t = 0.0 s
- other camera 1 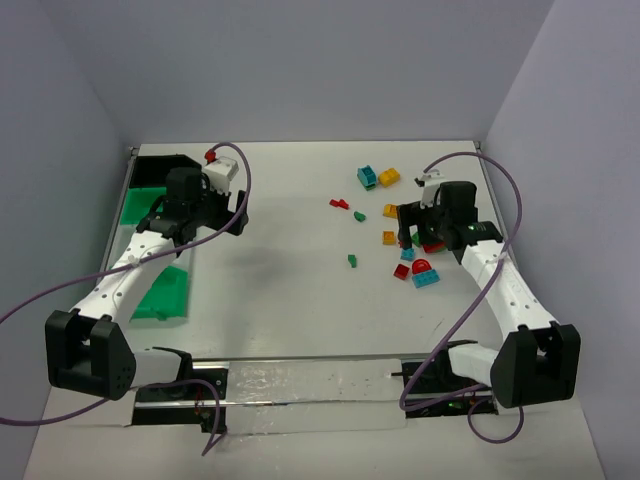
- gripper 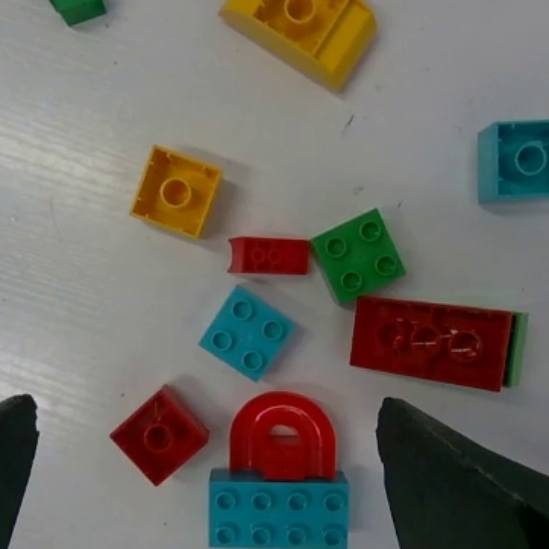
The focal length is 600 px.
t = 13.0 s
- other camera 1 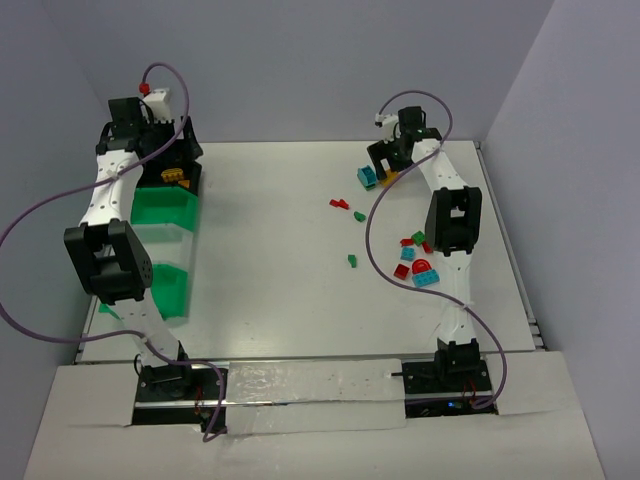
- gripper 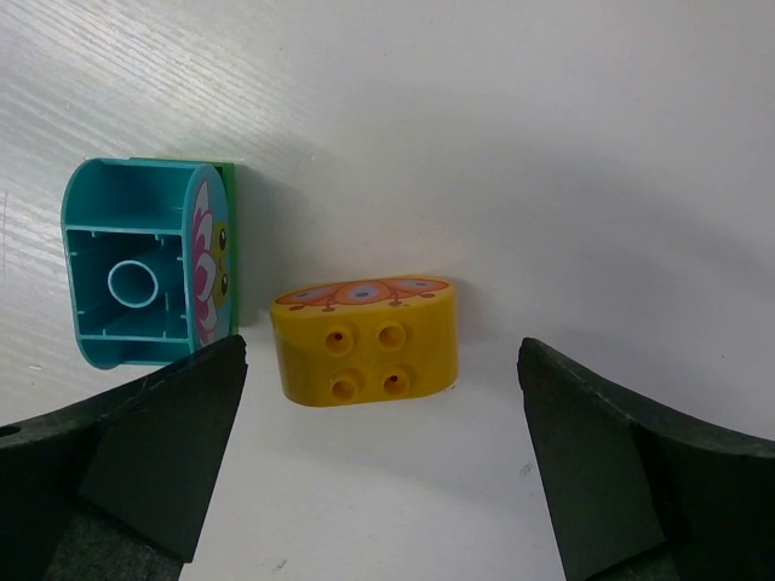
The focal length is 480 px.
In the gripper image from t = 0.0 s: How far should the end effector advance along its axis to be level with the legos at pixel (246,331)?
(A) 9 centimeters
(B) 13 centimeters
(A)
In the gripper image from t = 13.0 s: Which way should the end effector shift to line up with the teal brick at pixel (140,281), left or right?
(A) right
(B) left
(B)
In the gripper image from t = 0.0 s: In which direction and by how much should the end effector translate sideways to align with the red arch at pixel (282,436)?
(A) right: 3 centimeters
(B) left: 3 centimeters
(A)
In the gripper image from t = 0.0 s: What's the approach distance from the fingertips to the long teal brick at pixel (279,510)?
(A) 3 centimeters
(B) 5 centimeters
(A)
